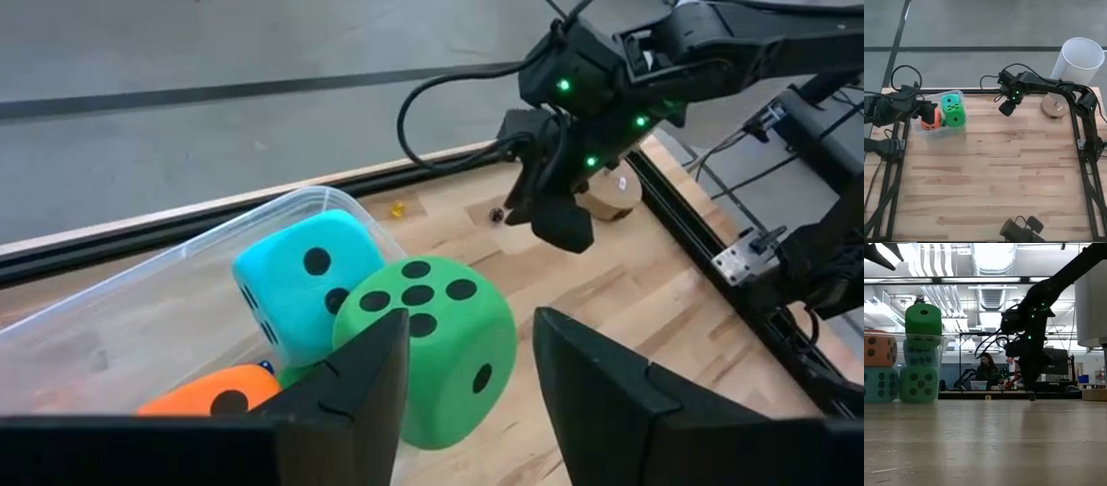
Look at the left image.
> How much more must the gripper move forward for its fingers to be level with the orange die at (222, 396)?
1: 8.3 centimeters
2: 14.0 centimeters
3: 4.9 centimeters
1: 8.3 centimeters
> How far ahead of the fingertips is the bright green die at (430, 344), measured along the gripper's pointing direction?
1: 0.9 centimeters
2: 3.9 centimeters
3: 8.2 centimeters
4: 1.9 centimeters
3: 8.2 centimeters
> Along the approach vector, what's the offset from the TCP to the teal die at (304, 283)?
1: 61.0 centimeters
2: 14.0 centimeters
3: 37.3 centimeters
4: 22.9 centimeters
2: 14.0 centimeters
